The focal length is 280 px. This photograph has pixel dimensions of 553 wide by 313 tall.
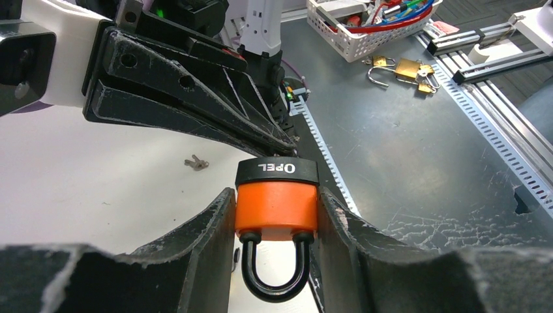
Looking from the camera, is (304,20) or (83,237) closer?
(83,237)

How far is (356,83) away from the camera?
0.679 metres

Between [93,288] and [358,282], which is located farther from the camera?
[358,282]

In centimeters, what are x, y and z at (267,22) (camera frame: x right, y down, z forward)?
(-2.3, -22.7, 47.0)

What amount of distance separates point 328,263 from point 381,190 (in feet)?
1.532

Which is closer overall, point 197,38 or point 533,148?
point 197,38

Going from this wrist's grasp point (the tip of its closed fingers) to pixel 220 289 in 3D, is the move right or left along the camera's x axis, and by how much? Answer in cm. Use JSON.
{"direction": "left", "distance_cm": 2.0}

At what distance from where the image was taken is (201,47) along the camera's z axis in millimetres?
191

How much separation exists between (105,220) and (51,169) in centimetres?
17.1

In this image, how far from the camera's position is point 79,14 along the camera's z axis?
14.9 centimetres

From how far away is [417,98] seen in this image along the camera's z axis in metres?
0.658

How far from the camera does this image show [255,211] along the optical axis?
138 millimetres

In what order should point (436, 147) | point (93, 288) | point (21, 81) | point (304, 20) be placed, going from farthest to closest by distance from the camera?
point (304, 20), point (436, 147), point (21, 81), point (93, 288)

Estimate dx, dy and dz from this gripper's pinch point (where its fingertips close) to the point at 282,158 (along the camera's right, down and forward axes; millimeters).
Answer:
(2, -18, 4)

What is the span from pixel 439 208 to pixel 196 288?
1.826ft

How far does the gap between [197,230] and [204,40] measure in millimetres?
156

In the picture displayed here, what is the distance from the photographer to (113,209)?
1.692 feet

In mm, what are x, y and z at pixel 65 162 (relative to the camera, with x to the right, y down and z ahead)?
(-436, 9, 562)

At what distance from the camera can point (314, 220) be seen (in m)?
0.139

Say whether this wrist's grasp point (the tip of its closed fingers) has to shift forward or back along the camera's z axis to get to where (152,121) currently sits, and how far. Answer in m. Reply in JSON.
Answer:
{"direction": "forward", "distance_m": 0.028}

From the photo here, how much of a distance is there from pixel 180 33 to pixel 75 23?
2.28 inches

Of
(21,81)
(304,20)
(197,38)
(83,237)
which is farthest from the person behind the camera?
(304,20)

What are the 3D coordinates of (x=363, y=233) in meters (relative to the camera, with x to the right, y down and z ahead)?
(0.025, 0.024, 0.087)

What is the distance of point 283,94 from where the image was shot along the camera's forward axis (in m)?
0.649

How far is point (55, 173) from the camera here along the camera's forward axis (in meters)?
0.549

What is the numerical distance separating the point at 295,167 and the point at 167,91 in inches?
3.54

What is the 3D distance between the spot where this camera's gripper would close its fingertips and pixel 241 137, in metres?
0.054
